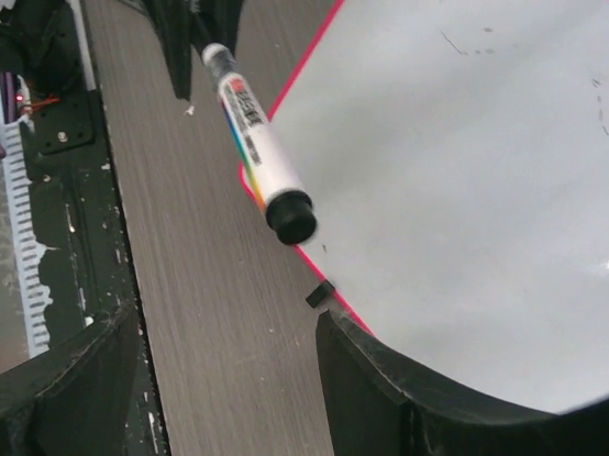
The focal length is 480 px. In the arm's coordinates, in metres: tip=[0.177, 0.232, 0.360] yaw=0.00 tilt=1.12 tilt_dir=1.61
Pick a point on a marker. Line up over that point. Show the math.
Marker: pixel (281, 197)
Spot straight below the gripper: (260, 359)
Error right in the image ~ 0.018 m
Error up in the image ~ 0.018 m
Image right, in the arm's axes = (cos(yaw), sin(yaw)) = (cos(0.00), sin(0.00)) = (1.000, 0.000)
Image up, in the arm's axes = (-sin(yaw), cos(yaw)) = (0.000, 1.000)
Move = error right * image right + error up * image up = 0.018 * (1.000, 0.000) + 0.018 * (0.000, 1.000) = (0.018, 0.018) m
New position = tip + move = (0.177, 0.232) + (0.018, 0.018) = (0.195, 0.250) m
Length of the move = sqrt(0.018**2 + 0.018**2) = 0.025 m
Lined up already (within 0.02 m)? 0.025 >= 0.02, so no
